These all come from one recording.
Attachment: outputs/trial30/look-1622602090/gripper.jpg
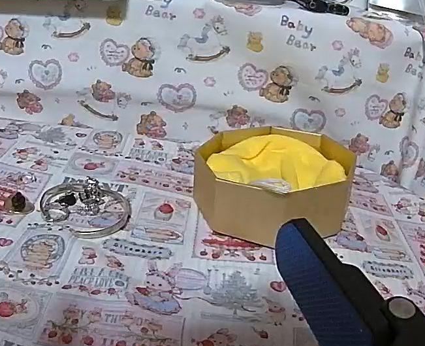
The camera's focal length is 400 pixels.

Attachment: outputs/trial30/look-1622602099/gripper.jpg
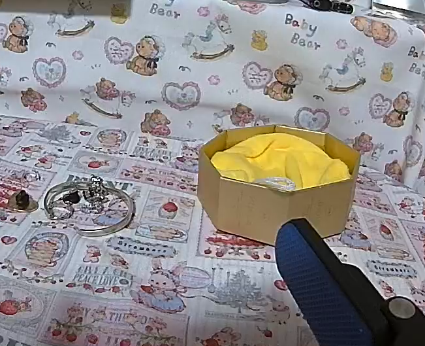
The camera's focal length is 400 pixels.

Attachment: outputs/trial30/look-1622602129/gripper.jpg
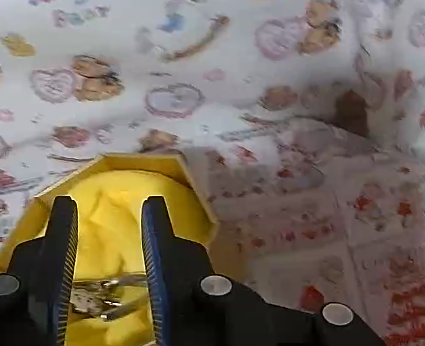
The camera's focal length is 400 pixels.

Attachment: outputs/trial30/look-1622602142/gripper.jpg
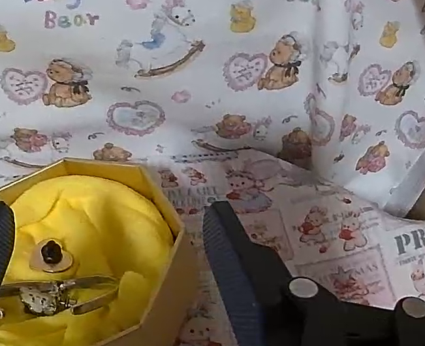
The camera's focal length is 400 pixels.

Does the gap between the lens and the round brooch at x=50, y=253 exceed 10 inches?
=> nope
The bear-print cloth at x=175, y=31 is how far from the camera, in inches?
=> approx. 7.8 inches
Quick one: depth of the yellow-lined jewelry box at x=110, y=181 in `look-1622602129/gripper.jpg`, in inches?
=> approx. 8.3 inches
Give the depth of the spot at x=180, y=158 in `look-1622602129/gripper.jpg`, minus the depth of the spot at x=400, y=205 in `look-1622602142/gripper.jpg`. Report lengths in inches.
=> -5.3 inches
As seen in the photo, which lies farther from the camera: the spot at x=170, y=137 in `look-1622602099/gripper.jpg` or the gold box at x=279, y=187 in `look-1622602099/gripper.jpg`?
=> the spot at x=170, y=137 in `look-1622602099/gripper.jpg`
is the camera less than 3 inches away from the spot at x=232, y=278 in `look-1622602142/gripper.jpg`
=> nope
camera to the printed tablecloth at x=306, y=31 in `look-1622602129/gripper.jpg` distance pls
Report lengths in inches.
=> approx. 8.0 inches
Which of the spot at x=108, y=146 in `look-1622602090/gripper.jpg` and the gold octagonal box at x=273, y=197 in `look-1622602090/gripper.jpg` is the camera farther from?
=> the spot at x=108, y=146 in `look-1622602090/gripper.jpg`
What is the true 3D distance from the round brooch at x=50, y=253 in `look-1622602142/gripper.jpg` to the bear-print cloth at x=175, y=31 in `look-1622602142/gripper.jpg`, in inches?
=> approx. 5.3 inches
